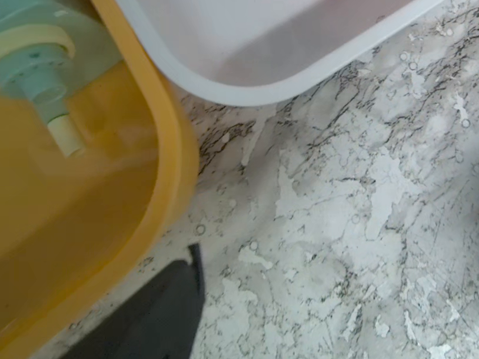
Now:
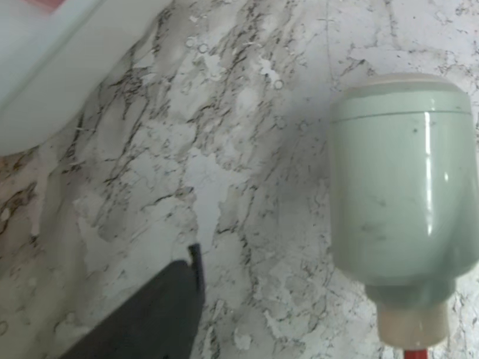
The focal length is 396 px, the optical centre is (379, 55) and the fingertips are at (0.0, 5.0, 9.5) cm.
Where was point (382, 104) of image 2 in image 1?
out of view
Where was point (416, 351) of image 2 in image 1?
out of view
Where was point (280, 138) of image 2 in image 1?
[455, 170]
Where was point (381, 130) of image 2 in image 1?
out of view
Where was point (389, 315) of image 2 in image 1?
out of view
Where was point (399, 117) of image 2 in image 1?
out of view
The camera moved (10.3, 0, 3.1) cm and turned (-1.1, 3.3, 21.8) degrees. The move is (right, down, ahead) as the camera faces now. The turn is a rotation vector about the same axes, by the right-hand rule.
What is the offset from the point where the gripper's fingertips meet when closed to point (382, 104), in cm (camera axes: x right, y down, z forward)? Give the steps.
Same point in image 1: out of view, so can't triangulate
Estimated depth ≈ 12.8 cm
Right of the camera = (x - centre x) × depth / focal length = (382 - 379) × 12.8 / 396 = 0.1 cm
Down from the camera = (y - centre y) × depth / focal length = (104 - 55) × 12.8 / 396 = 1.6 cm
From the fingertips = (right, down, depth) - fingertips = (0.1, 1.6, 12.8) - (0.0, 5.0, 9.5) = (0.1, -3.4, 3.3) cm
Between the fingers? no
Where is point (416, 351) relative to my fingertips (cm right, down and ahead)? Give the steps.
Same point in image 1: out of view, so can't triangulate
Estimated depth ≈ 13.0 cm
Right of the camera ≈ 1.2 cm
Down from the camera ≈ 9.1 cm
From the fingertips = (right, down, depth) - fingertips = (1.2, 9.1, 13.0) - (0.0, 5.0, 9.5) = (1.2, 4.1, 3.5) cm
Between the fingers? no
